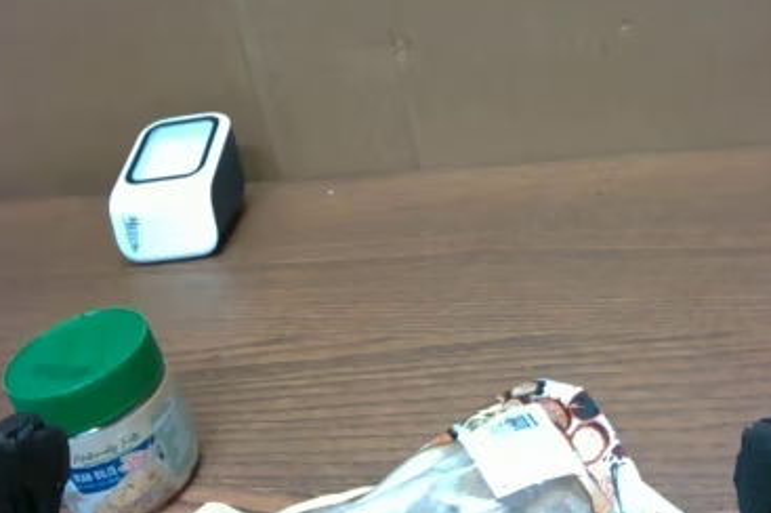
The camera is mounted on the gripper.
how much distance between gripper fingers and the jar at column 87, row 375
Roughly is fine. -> The jar at column 87, row 375 is 10in away.
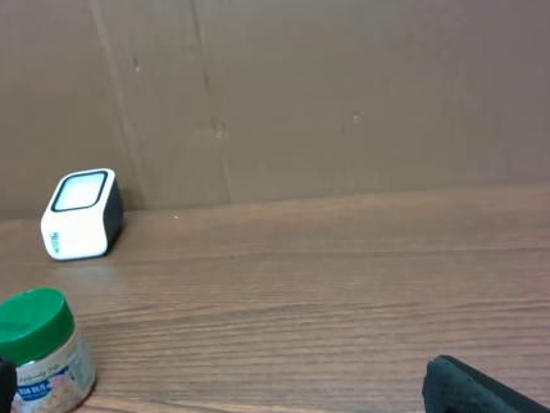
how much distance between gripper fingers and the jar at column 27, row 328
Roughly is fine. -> The jar at column 27, row 328 is 10in away.
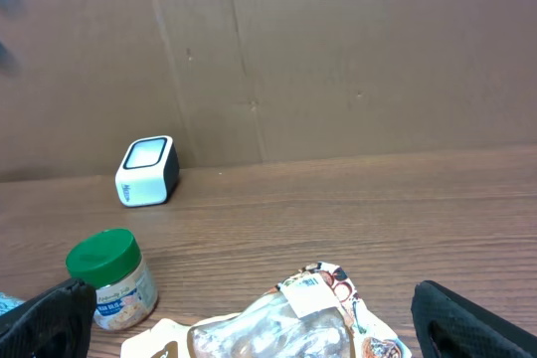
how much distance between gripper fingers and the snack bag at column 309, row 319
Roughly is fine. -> The snack bag at column 309, row 319 is 7in away.
